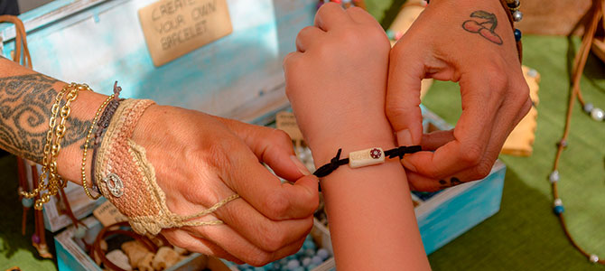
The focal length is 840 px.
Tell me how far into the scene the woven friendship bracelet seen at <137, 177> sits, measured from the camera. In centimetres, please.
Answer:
50.9 centimeters
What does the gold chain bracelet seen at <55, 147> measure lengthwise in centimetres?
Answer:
8.4 centimeters
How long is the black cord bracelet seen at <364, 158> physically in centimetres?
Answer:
6.8 centimeters
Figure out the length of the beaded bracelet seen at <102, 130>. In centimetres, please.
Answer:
6.9 centimeters
